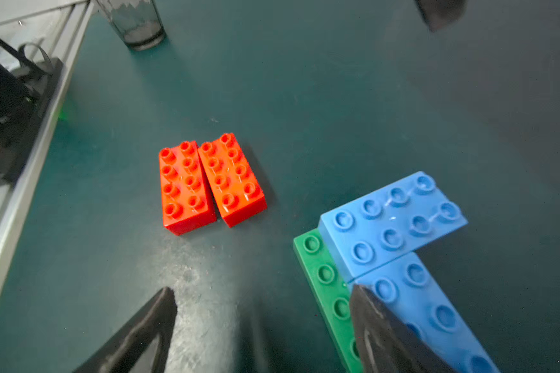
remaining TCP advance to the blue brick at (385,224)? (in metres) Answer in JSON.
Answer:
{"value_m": 0.028}
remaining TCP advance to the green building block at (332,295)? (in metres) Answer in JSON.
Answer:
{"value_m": 0.014}
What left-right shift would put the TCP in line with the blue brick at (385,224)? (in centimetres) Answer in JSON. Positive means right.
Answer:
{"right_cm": 6.7}
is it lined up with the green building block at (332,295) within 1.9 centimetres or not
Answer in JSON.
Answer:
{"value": false}
